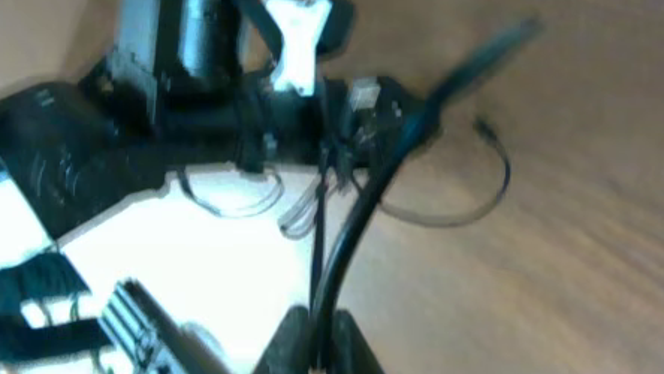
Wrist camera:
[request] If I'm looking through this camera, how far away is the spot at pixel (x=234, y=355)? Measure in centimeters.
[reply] 52.0 cm
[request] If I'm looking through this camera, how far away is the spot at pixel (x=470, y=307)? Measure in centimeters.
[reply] 39.5 cm
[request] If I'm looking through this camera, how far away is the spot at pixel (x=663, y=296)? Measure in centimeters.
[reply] 32.9 cm
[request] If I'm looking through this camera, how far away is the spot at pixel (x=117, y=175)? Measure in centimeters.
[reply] 25.1 cm
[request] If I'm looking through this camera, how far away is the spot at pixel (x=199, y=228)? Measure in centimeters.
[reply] 56.3 cm
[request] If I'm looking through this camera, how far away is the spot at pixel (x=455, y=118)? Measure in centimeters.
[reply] 41.3 cm
